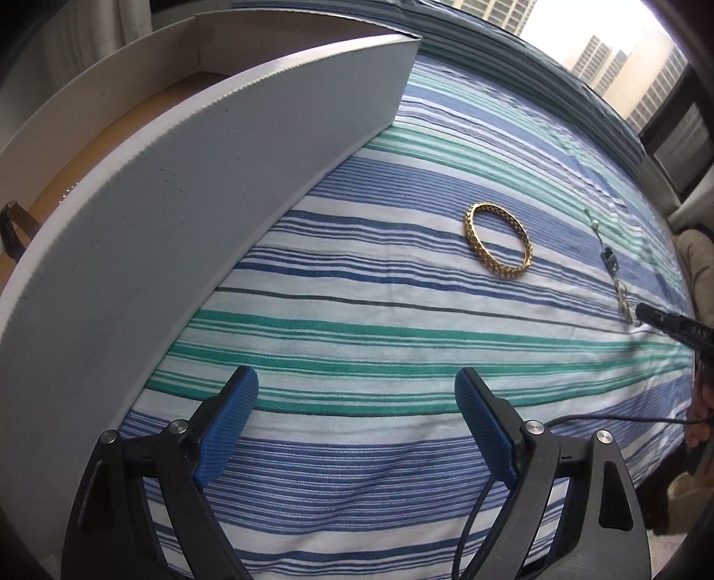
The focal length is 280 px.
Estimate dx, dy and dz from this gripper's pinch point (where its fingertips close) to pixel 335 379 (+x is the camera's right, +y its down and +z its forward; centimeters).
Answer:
(-0.9, 0.8, 0.3)

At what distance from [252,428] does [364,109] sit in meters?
0.211

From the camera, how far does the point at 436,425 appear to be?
13.2 cm

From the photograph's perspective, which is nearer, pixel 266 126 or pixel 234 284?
pixel 266 126

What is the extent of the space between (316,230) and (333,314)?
0.184 ft

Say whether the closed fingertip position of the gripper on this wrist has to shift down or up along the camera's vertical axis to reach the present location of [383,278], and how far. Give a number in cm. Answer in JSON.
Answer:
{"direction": "up", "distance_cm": 4.4}

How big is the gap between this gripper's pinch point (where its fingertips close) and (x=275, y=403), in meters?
0.044

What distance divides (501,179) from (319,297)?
220 mm

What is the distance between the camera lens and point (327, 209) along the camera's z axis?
17.5 centimetres

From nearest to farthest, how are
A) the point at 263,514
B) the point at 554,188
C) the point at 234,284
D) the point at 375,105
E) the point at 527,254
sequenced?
the point at 263,514
the point at 234,284
the point at 375,105
the point at 527,254
the point at 554,188

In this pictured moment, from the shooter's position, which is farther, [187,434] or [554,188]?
[554,188]

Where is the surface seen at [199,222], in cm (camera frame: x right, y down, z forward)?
(-6.6, -3.1, 10.0)

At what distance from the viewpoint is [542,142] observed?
1.026 feet

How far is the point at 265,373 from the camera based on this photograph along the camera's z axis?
5.06 inches

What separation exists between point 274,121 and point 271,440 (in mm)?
148

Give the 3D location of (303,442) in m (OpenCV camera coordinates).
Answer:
(-0.025, 0.072, 0.118)

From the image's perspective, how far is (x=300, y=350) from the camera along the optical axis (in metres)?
0.137

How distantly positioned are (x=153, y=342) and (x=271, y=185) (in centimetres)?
10.2

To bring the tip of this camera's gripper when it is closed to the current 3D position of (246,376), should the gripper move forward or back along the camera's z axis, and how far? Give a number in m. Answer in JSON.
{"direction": "back", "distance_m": 0.027}

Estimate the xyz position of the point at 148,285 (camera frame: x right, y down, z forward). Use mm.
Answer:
(-84, -4, 89)

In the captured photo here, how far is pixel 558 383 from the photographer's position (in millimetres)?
154

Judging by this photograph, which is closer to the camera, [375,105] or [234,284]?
[234,284]

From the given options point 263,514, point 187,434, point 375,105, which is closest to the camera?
point 187,434

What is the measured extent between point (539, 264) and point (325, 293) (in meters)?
0.180

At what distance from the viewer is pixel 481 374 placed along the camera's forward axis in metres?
0.148

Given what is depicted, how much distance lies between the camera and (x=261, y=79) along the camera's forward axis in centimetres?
7.5

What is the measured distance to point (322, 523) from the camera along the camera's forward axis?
101 millimetres
